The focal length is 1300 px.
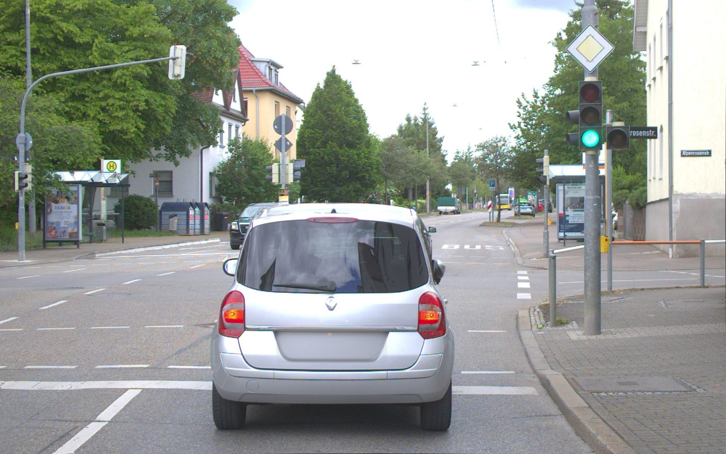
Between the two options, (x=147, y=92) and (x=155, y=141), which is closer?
(x=147, y=92)

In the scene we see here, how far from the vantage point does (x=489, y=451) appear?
27.4 feet

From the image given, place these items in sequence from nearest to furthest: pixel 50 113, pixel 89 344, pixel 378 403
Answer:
pixel 378 403 < pixel 89 344 < pixel 50 113

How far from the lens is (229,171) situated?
249ft

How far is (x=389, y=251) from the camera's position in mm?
8277

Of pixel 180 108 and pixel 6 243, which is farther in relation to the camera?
pixel 180 108

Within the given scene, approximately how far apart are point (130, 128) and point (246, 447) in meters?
47.8

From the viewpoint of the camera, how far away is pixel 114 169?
52563 millimetres

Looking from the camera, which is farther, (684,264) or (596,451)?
(684,264)

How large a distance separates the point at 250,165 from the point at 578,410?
215ft

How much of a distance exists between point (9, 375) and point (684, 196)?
2479 cm

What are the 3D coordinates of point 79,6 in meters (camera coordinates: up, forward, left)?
(9.26, 56.11, 12.17)

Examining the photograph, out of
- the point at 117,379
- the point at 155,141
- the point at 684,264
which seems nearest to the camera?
the point at 117,379

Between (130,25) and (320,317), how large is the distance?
51.6 metres

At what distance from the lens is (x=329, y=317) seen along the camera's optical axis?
8.20 metres

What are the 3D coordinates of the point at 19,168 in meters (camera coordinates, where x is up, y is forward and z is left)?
(1.78, 42.75, 11.26)

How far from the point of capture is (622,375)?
11.7m

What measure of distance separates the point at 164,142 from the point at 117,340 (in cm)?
4632

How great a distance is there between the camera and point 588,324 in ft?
54.7

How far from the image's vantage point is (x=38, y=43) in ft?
183

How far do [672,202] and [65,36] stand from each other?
29447mm

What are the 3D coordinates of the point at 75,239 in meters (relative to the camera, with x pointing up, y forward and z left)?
(-0.62, 47.11, 10.38)

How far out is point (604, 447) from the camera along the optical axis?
27.0 feet
